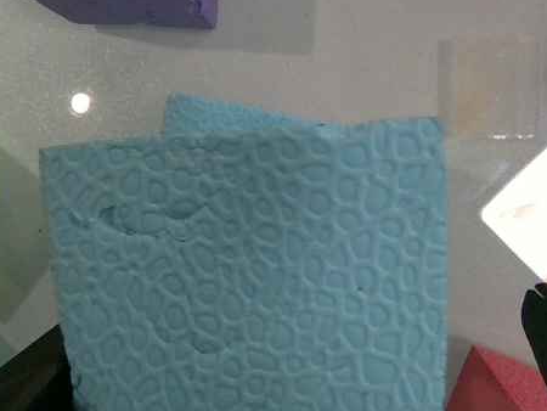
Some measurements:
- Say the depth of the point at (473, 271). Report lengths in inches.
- Approximately 7.5 inches.
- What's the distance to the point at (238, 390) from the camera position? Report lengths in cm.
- Approximately 7.0 centimetres.
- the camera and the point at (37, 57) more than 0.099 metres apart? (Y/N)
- Y.
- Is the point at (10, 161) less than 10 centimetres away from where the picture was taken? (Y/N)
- N.
